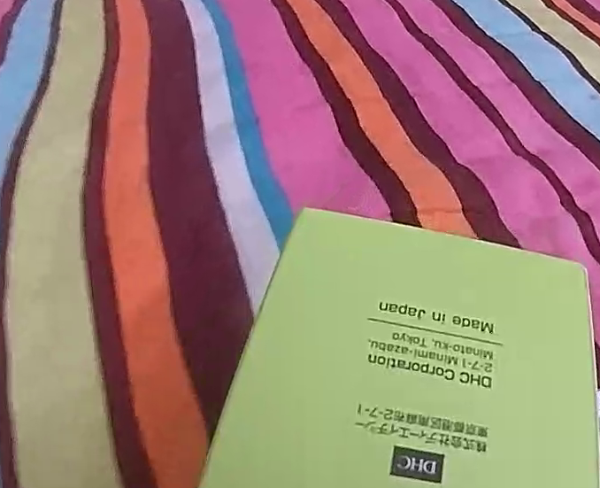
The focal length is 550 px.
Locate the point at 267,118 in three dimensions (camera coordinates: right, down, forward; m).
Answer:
(-0.014, -0.051, 0.216)

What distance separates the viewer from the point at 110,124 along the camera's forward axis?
22.1 cm

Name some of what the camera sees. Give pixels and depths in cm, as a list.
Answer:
- striped bedspread [124, 149]: 20.8 cm
- lime green DHC box [390, 485]: 6.6 cm

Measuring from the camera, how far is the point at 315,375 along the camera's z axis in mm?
78

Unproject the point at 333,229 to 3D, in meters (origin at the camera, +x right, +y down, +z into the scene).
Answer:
(0.006, -0.003, 0.098)

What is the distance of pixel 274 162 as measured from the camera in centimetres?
19.7

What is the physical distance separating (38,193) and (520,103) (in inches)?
8.05

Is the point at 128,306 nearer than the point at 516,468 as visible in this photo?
No

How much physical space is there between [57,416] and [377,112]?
0.535 ft

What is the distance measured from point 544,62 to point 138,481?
261 mm

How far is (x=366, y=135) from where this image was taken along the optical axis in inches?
8.14

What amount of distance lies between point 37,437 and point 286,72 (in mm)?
182

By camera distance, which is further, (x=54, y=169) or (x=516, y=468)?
(x=54, y=169)

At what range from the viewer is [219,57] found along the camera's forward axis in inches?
10.04

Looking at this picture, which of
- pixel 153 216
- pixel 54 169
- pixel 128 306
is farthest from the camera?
pixel 54 169

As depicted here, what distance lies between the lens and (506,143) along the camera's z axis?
0.672 ft

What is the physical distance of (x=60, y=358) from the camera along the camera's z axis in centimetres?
14.6

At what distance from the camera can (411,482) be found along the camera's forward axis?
6.6cm
